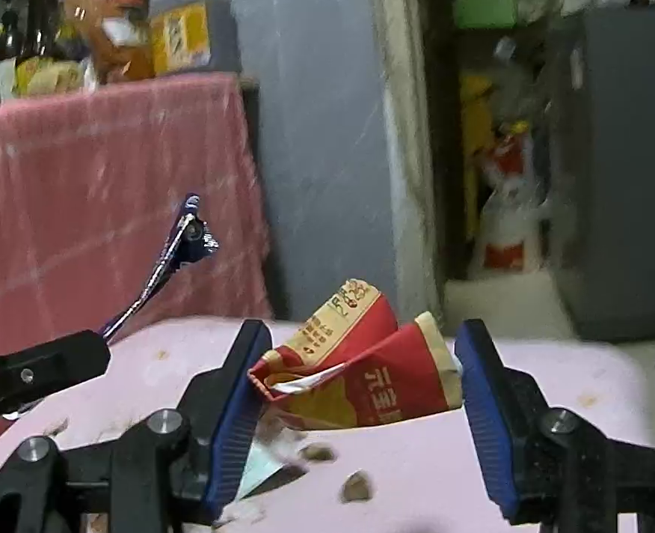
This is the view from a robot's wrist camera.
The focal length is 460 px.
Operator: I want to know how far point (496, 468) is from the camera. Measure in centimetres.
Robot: I'd say 7.6 centimetres.
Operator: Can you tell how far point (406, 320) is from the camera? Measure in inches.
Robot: The camera is 31.0 inches from point (406, 320).
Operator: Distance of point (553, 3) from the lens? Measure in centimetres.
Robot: I'd estimate 140.5 centimetres.
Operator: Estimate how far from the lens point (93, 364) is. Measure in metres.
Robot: Around 0.157 metres.
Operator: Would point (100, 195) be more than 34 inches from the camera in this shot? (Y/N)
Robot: N
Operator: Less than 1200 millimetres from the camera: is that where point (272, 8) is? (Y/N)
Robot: Y
